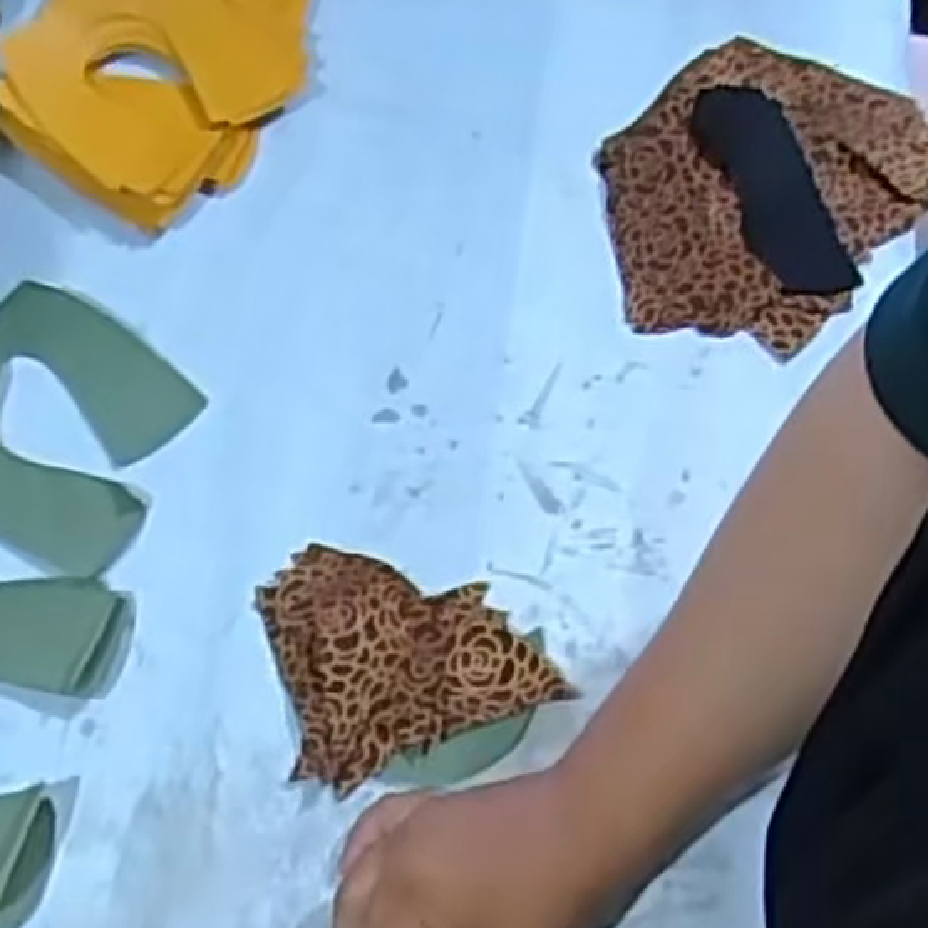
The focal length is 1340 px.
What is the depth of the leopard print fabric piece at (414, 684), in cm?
64.1
